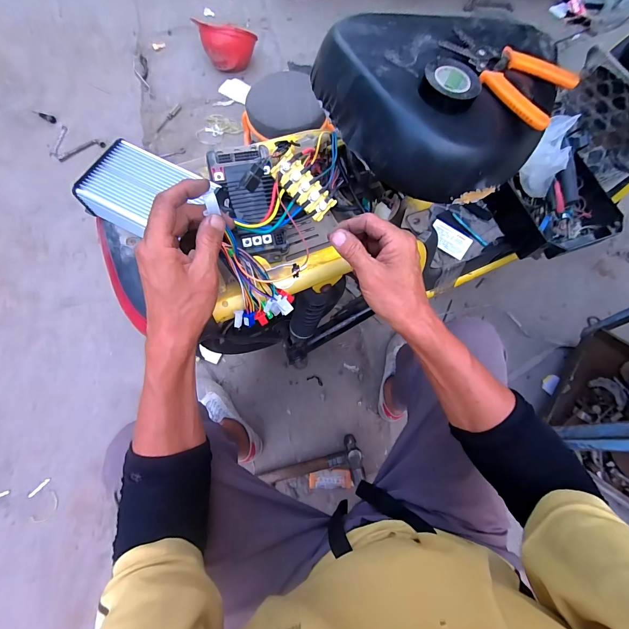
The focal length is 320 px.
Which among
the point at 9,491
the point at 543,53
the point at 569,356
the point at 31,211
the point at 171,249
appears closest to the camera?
the point at 171,249

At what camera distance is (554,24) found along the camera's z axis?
1406mm

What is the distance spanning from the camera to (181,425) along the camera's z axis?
333 mm

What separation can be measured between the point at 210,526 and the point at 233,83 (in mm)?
1522

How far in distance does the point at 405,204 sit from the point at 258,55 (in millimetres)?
1358

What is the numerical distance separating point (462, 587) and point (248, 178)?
1.425 ft

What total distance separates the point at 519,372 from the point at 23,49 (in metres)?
2.287

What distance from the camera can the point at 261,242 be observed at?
0.452 meters

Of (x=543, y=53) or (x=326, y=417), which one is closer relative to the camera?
(x=543, y=53)

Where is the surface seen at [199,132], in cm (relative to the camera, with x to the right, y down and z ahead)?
(-45.4, -71.6, 125.5)

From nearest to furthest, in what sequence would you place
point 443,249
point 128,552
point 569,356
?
point 128,552 < point 443,249 < point 569,356

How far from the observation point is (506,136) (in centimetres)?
35.3

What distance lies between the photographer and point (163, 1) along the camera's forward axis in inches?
57.47

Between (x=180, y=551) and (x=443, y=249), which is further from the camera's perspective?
(x=443, y=249)

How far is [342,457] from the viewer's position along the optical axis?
84.7cm

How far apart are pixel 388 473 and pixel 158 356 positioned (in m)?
0.442

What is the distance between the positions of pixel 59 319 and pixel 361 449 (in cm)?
97.2

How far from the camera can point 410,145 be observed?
0.337 meters

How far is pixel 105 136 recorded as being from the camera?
3.979ft

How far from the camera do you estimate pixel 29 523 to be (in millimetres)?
761

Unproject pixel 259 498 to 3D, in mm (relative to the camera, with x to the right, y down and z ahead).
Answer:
(-80, 266, 459)

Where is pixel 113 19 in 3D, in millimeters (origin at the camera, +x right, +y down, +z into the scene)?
(-882, -1293, 1399)
